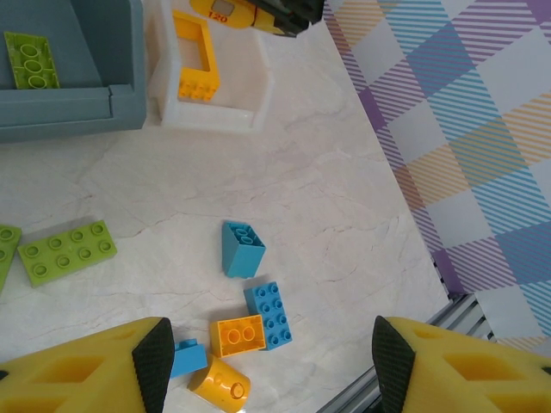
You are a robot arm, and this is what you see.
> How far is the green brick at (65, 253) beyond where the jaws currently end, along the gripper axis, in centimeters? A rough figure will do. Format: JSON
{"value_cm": 16}
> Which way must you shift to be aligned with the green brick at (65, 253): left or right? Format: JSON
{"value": "left"}
